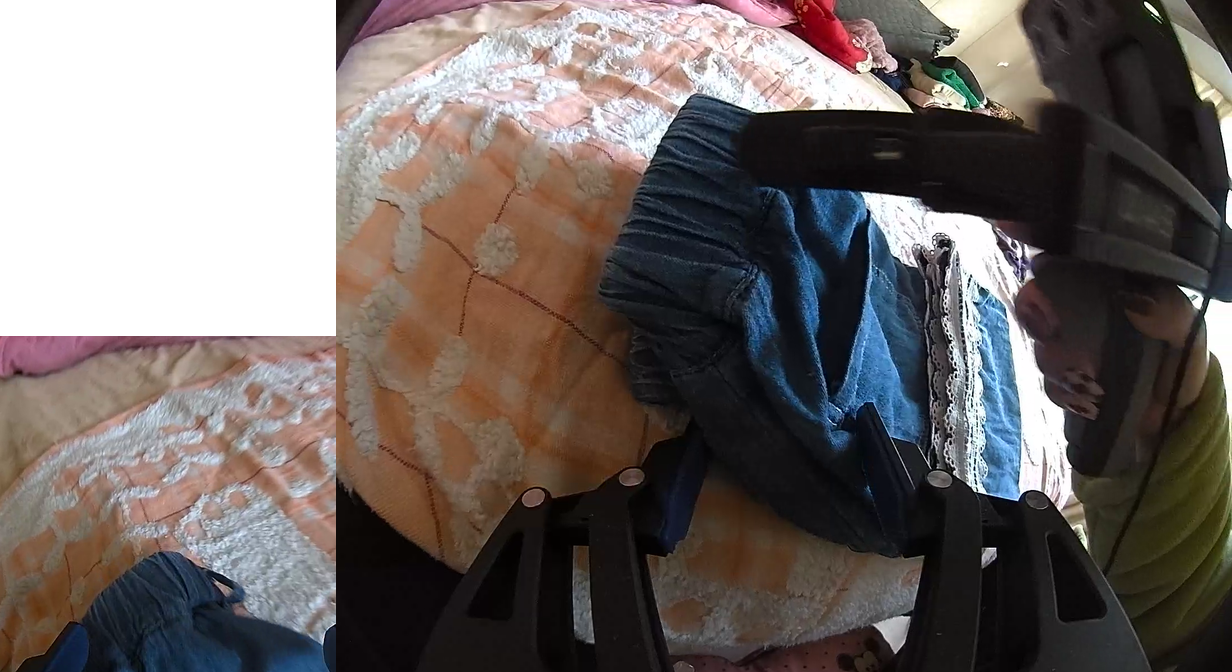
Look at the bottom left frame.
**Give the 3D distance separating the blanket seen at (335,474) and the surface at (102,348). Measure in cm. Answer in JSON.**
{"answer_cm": 37.8}

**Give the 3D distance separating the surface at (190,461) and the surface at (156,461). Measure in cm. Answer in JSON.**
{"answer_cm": 2.9}

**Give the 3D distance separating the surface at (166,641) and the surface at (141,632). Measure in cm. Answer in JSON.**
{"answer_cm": 1.2}

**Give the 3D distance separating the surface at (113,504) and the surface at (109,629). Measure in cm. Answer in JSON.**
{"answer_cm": 11.6}

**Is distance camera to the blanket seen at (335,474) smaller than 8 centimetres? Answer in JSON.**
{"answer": false}

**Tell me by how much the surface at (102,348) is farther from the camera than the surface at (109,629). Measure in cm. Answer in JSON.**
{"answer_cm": 29.7}

